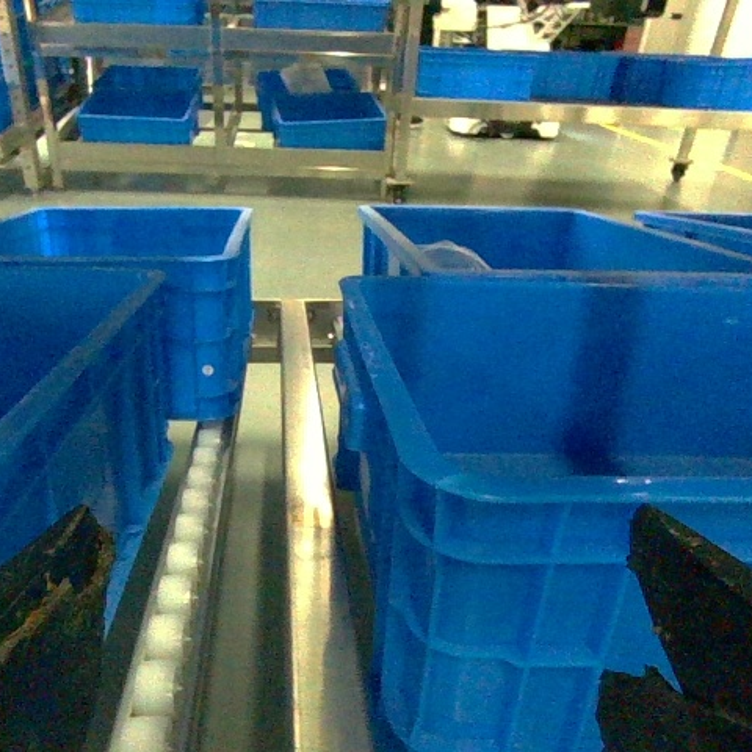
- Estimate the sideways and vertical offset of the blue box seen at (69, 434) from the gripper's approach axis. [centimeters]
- left: 12.5 cm, down: 10.2 cm
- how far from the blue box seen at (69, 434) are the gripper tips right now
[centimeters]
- around 24.0 cm
